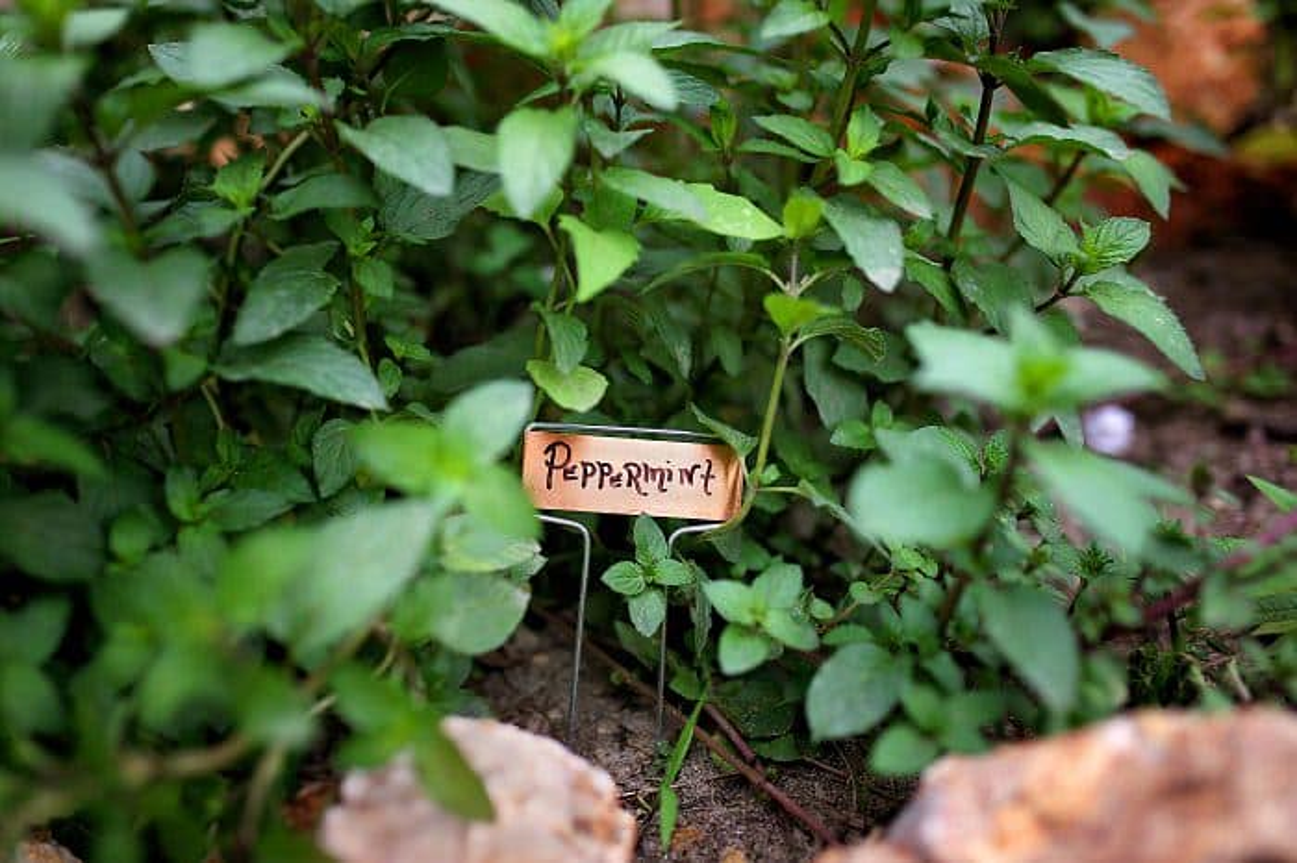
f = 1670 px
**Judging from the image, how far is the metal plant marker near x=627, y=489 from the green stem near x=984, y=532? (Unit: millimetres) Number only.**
151

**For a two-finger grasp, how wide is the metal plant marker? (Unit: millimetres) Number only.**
81

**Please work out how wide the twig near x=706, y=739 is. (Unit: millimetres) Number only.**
4

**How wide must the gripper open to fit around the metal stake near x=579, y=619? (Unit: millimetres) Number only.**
3

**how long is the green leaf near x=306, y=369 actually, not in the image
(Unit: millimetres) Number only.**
55

